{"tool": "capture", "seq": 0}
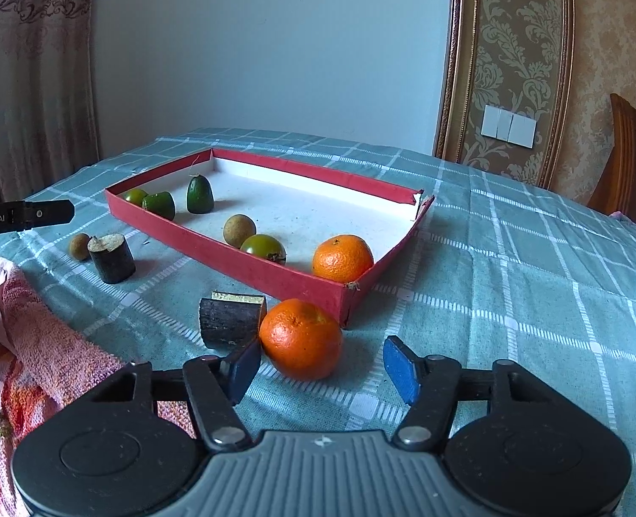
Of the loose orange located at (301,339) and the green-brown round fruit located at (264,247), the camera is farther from the green-brown round fruit.
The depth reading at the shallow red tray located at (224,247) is 216 mm.
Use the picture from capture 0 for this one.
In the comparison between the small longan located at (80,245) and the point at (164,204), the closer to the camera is the small longan located at (80,245).
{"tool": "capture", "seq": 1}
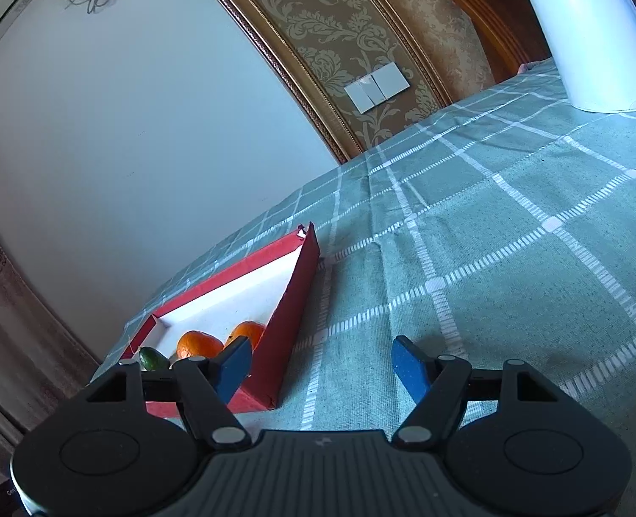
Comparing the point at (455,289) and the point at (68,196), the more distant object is the point at (68,196).
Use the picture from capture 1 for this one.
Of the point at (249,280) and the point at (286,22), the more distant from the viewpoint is the point at (286,22).
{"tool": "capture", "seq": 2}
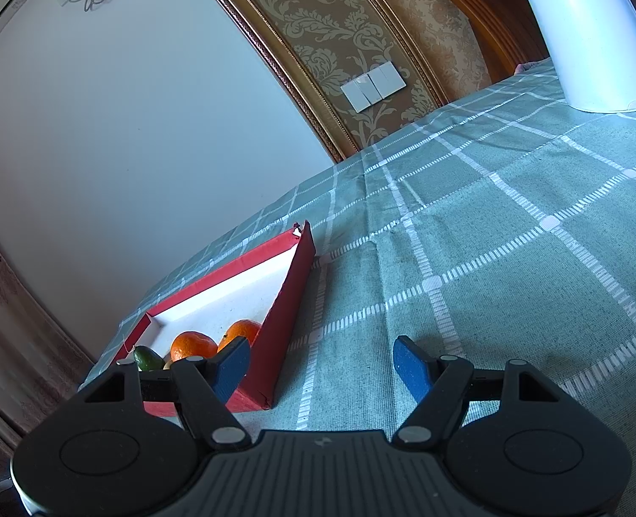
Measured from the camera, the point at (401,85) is 784 mm away.
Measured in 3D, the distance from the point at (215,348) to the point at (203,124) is 768 mm.
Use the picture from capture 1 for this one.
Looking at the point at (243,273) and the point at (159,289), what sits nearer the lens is the point at (243,273).
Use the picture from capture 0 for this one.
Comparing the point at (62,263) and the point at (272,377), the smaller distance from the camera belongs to the point at (272,377).
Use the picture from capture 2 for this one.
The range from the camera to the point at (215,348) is 252 mm.
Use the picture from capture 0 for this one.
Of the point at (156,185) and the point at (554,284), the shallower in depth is the point at (554,284).
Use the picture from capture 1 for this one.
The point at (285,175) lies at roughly 901 mm from the camera.
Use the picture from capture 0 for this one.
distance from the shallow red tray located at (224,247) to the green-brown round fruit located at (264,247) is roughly 29 mm
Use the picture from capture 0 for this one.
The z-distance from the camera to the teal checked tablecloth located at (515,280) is 256 mm.
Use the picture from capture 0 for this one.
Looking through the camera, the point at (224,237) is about 265 mm away.
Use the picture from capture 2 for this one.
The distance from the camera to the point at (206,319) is 359 mm.
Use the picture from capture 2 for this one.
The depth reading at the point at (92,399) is 61 mm.
